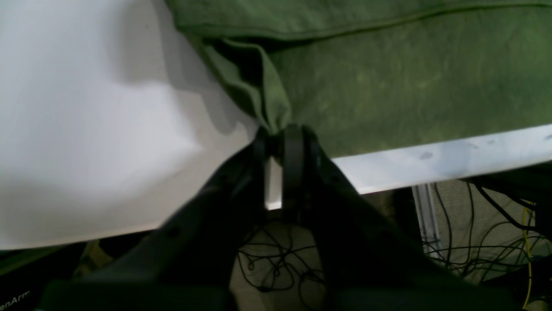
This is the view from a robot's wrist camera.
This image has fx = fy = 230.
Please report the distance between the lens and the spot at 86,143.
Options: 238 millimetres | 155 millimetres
155 millimetres
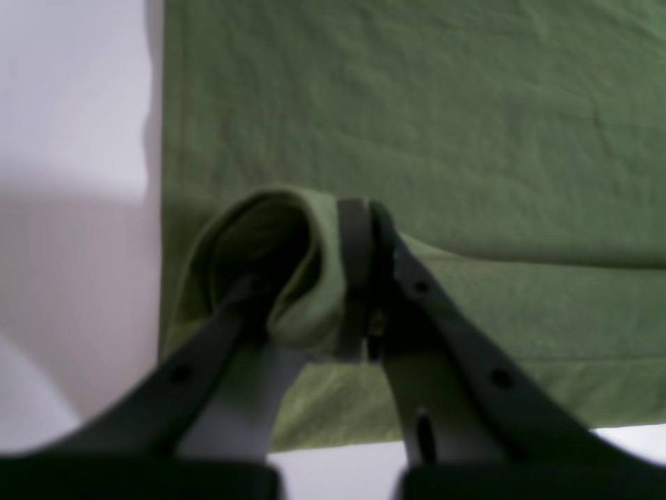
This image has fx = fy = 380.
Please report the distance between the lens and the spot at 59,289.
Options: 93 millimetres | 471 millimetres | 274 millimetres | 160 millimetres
160 millimetres
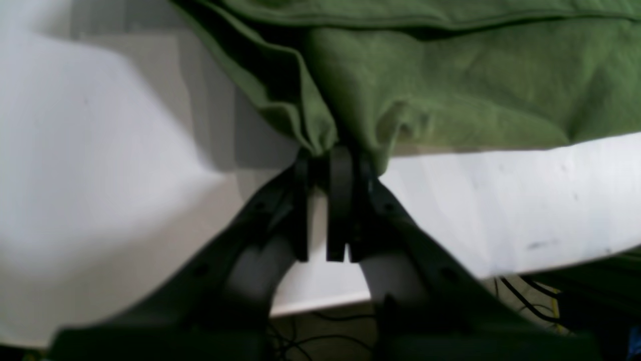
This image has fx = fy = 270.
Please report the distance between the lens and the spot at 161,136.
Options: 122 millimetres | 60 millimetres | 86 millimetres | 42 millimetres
122 millimetres
